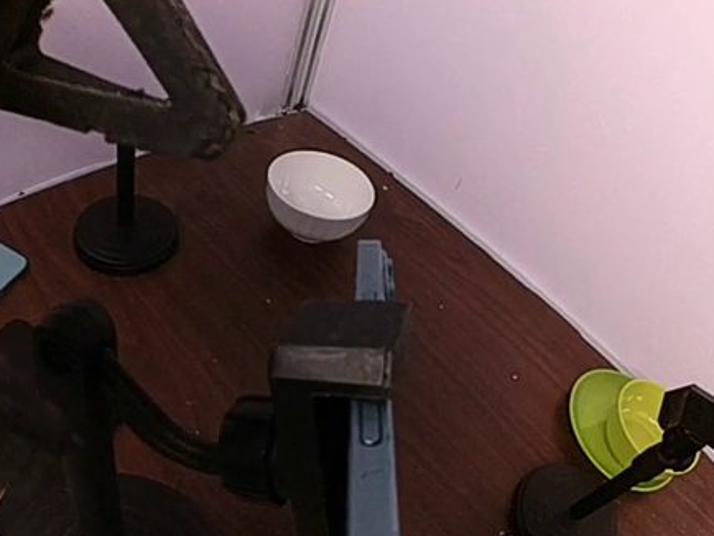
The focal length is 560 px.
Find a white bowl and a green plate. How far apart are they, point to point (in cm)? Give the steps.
White bowl: at (321, 196), depth: about 62.0 cm
Green plate: at (593, 397), depth: about 57.3 cm
Difference in the image plane: about 37.3 cm
Depth difference = 62.0 - 57.3 = 4.7 cm
Total distance = sqrt(difference in the image plane^2 + depth difference^2) = sqrt(37.3^2 + 4.7^2) = 37.6 cm
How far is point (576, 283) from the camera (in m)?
0.66
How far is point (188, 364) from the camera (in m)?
0.47
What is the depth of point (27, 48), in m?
0.11
